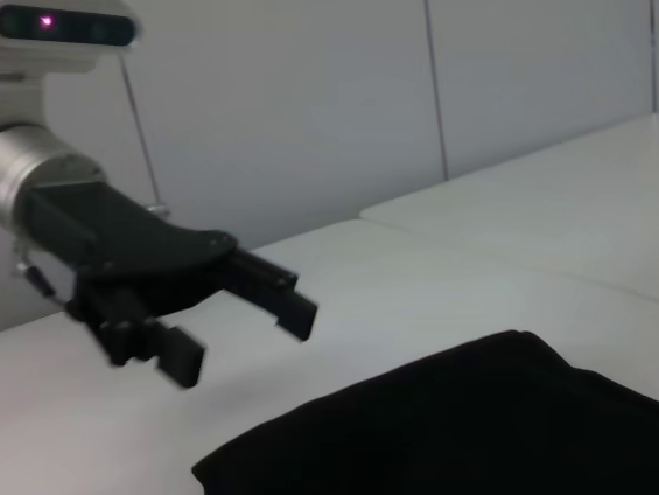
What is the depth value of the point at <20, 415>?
53.5 cm
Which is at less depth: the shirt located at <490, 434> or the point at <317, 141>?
the shirt located at <490, 434>
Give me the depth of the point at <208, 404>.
49.3 cm
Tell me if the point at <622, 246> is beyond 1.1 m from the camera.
no
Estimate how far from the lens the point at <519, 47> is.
103.8 cm
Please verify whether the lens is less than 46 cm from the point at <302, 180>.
no
